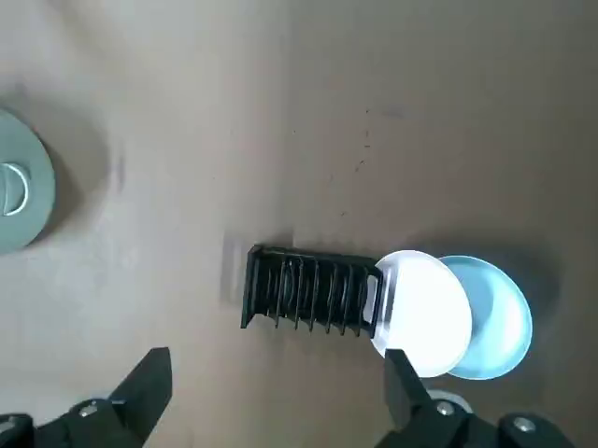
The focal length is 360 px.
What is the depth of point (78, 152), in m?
0.61
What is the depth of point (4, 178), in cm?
56.7
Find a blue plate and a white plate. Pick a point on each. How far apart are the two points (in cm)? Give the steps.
Blue plate: pixel (501, 333), depth ≈ 52.3 cm
White plate: pixel (424, 317), depth ≈ 56.3 cm
Difference in the image plane ≈ 9.9 cm
Depth difference = 56.3 − 52.3 = 4.0 cm
Distance = √(difference in the image plane² + depth difference²) = √(9.9² + 4.0²) = 10.7 cm
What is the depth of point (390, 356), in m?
0.13
